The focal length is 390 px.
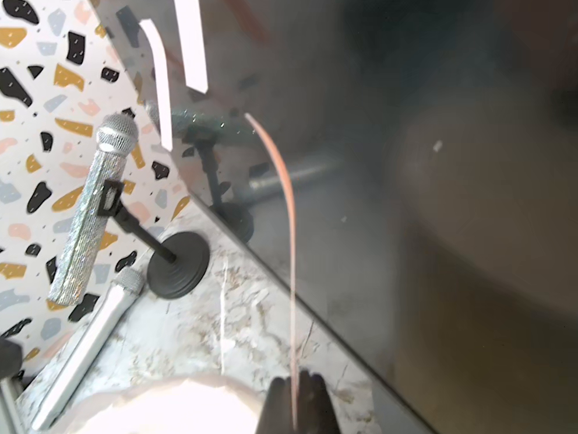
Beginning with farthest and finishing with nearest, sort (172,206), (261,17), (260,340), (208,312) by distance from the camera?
(172,206) > (208,312) > (260,340) > (261,17)

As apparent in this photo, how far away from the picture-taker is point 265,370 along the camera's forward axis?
540 millimetres

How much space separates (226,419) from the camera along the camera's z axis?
0.217 m

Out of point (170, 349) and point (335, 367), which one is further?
point (170, 349)

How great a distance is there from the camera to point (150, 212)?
77.7 cm

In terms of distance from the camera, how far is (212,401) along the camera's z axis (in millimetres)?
216

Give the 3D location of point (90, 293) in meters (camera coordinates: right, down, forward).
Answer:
(-0.369, 0.128, 0.754)

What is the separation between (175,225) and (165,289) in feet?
0.412

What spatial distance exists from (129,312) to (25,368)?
0.739ft

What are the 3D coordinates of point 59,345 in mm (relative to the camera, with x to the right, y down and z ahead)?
(-418, 214, 753)

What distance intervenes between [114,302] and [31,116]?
0.295 metres

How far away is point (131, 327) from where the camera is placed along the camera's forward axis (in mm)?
658

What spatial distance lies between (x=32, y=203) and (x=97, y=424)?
50.4cm

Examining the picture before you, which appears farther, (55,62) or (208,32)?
(55,62)

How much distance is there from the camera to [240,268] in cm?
63.6

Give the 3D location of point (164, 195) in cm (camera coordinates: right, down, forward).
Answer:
(-24.7, -4.3, 78.5)

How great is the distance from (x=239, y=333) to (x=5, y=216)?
1.287 feet

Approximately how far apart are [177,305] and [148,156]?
262mm

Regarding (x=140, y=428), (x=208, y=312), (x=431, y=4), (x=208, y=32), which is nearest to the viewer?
(x=431, y=4)

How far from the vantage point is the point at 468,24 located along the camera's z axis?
0.085 metres

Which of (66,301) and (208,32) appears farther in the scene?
(66,301)

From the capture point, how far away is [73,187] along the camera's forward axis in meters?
0.656

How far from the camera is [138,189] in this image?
2.425ft
